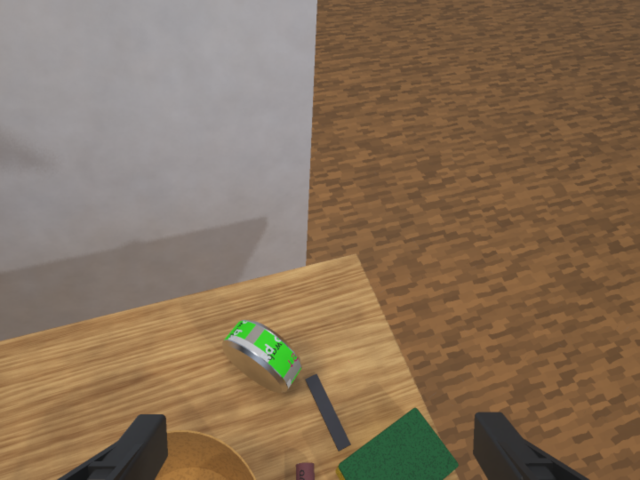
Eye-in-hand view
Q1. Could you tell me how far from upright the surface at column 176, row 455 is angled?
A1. 23°.

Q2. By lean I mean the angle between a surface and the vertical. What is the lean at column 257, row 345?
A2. 88°.

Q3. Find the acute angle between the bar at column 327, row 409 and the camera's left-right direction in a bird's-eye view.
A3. 64°.

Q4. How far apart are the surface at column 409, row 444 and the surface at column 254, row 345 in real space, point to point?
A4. 17.9 centimeters.

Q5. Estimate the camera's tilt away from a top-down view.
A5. 37°.

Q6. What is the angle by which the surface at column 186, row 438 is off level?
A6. 85°.

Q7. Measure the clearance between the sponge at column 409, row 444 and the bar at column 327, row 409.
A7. 1.0 centimeters.

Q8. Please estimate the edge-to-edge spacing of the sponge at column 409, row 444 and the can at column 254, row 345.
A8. 8.5 centimeters.

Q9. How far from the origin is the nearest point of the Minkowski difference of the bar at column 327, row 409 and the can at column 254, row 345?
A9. 1.8 centimeters.

